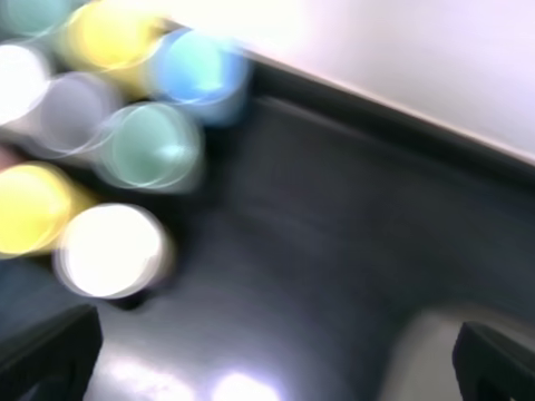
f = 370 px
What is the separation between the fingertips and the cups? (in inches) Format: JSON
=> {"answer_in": 10.3}
